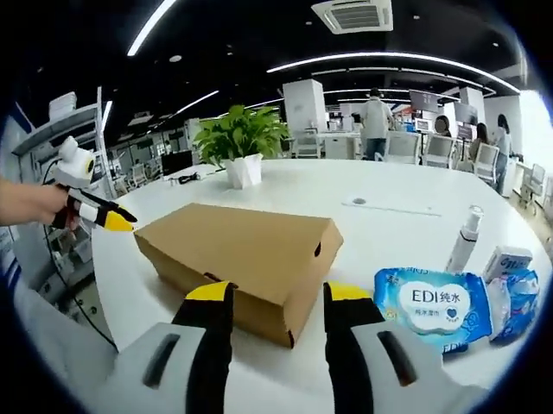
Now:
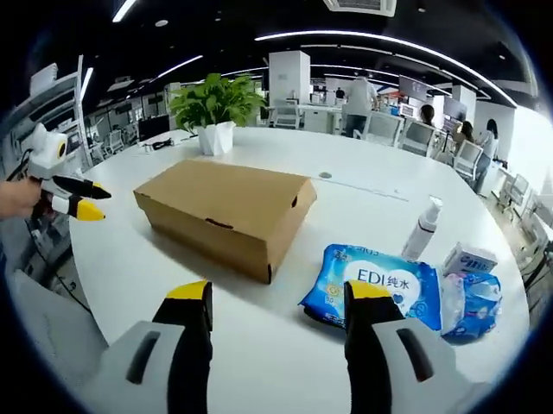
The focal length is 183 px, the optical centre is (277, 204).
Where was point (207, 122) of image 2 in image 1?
[235, 154]
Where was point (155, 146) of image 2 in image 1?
[181, 180]
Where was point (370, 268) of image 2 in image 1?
[422, 288]
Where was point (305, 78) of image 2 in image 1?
[320, 106]
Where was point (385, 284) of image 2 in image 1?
[439, 300]
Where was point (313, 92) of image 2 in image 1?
[329, 120]
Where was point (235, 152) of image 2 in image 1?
[263, 184]
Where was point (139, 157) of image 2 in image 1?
[164, 191]
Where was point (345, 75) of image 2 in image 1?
[357, 98]
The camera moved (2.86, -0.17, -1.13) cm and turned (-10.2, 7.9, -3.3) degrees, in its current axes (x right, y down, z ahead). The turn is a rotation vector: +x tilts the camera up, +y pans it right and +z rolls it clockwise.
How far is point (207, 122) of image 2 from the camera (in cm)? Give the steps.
In image 1: (235, 154)
Lens distortion: too large to triangulate
Depth by eye ≈ 58.9 cm
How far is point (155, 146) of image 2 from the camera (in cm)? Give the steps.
In image 1: (181, 180)
Lens distortion: too large to triangulate
Depth by eye ≈ 88.1 cm
